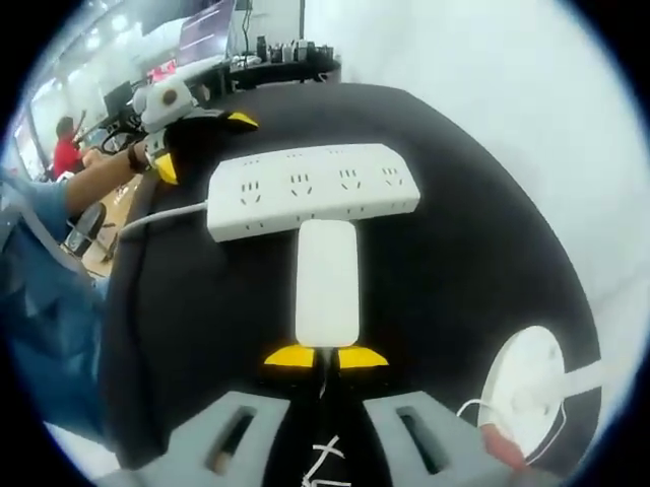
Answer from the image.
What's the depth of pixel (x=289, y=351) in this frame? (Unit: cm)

Roughly 9.5 centimeters.

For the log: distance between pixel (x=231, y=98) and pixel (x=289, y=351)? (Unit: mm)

Roughly 632 millimeters.

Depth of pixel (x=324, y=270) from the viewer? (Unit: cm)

Roughly 10.8 centimeters.

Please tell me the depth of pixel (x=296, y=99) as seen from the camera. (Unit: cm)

Roughly 41.4 centimeters.

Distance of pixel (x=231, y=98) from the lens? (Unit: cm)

Roughly 45.1 centimeters.

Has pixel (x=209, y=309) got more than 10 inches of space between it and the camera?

Nope.

